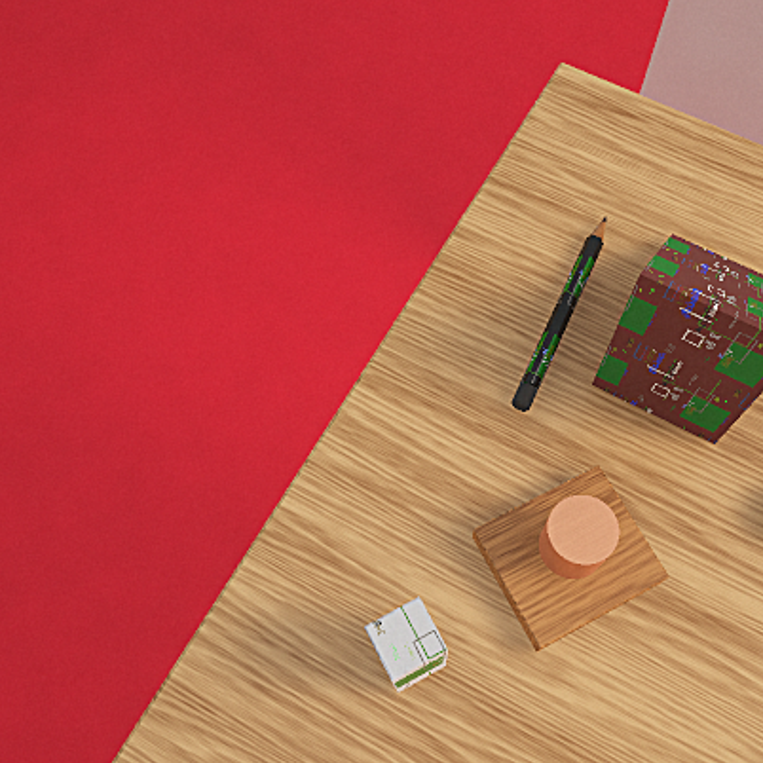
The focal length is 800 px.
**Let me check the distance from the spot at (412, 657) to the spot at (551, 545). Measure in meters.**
About 0.076m.

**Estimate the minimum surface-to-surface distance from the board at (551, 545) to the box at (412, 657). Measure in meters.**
About 0.039m.

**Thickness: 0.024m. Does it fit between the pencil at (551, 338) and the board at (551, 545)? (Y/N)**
Y.

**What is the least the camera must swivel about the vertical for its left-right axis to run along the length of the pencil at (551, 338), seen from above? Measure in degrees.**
About 64°.

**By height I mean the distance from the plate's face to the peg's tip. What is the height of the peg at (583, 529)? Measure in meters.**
About 0.029m.

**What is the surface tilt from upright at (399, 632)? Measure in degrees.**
About 90°.

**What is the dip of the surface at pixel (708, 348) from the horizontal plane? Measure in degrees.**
About 90°.

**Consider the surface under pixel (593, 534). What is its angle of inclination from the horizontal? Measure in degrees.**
About 0°.

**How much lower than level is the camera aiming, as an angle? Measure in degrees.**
About 64°.

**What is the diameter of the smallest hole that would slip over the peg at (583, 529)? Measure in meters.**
About 0.030m.

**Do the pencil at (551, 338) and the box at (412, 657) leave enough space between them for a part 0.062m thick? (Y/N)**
Y.

